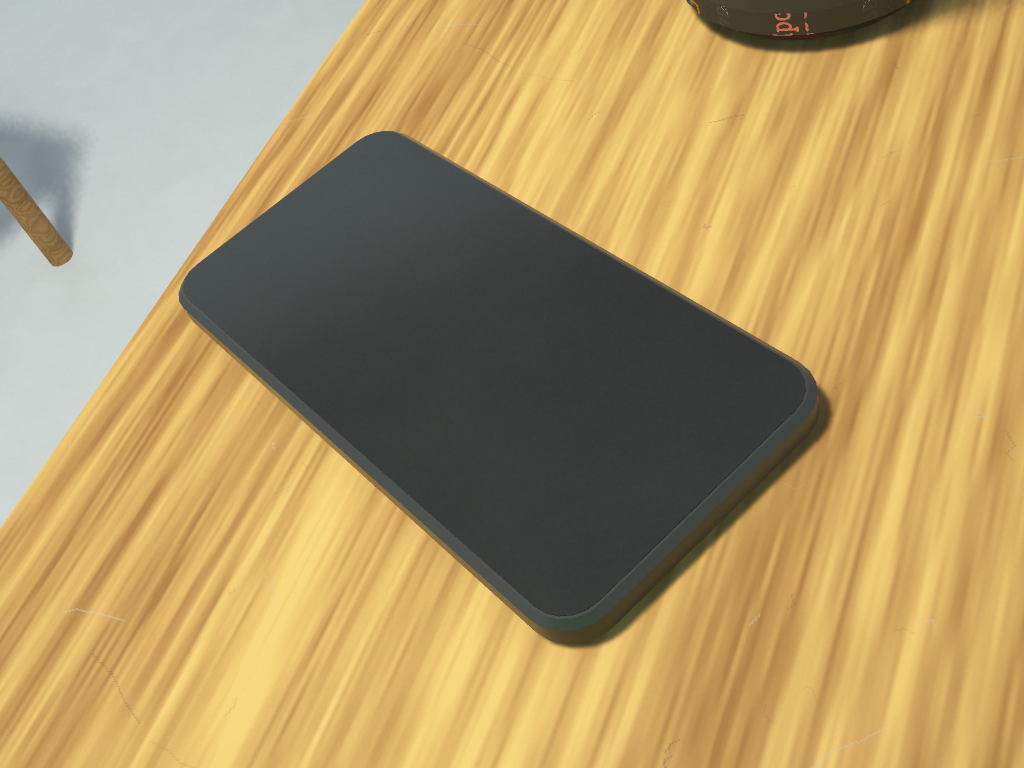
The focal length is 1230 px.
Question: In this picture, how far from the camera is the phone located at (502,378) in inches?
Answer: 10 in

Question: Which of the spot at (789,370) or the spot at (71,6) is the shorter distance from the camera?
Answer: The spot at (789,370)

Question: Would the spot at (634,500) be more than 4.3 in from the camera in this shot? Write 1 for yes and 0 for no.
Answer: 1

